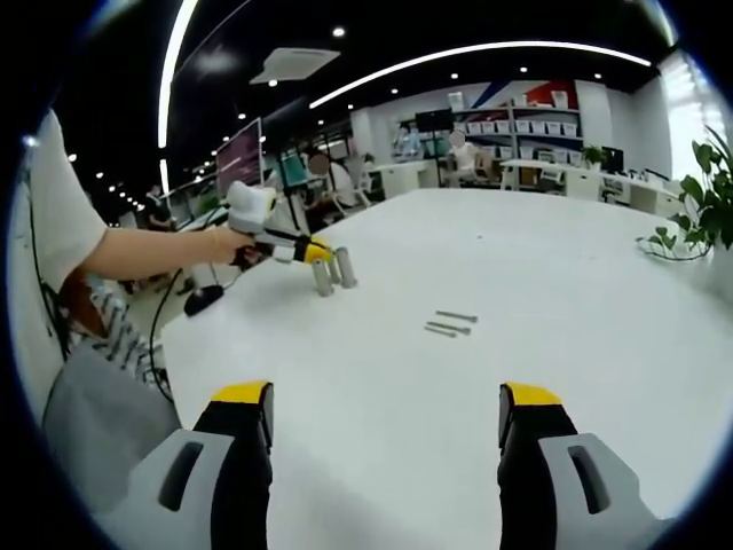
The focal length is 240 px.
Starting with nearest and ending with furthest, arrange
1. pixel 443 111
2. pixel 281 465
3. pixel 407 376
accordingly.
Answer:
pixel 281 465 < pixel 407 376 < pixel 443 111

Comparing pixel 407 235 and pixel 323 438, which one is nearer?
pixel 323 438

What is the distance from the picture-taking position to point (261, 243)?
0.339 meters

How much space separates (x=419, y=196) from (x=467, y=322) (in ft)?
2.616

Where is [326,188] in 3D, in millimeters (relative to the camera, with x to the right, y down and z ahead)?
(-519, -920, 2291)

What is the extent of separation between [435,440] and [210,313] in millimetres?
458

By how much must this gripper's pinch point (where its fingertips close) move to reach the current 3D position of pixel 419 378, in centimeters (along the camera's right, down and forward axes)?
(3.4, 3.0, 8.6)

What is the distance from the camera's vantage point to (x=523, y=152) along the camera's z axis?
364.2 cm

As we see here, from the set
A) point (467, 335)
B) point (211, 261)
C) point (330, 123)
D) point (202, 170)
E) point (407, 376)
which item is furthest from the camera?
point (330, 123)

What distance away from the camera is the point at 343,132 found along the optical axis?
530.9 cm

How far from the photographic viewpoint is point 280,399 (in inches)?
8.32

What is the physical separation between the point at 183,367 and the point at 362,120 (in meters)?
6.284

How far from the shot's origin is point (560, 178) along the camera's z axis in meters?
2.977

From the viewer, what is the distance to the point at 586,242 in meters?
0.372

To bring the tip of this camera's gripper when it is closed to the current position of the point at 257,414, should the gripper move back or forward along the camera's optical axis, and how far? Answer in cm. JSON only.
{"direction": "back", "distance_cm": 2.3}

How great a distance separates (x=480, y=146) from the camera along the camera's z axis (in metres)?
4.188

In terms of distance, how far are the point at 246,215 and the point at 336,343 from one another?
22.6 cm

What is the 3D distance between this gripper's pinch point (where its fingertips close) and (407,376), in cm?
9.9

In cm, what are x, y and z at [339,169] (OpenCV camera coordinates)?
(-37.2, -105.7, 213.1)

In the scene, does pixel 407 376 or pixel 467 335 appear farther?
pixel 467 335

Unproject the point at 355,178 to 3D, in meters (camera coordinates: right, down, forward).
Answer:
(-0.234, -1.035, 2.318)

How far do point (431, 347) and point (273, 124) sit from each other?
2.129 metres

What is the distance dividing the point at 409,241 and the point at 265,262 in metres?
0.371

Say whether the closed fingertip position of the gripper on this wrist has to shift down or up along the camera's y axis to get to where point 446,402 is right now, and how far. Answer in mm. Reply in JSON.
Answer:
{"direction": "down", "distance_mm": 42}

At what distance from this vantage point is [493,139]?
394.1 cm

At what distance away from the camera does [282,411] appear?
0.197m

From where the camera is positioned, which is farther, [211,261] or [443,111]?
[443,111]
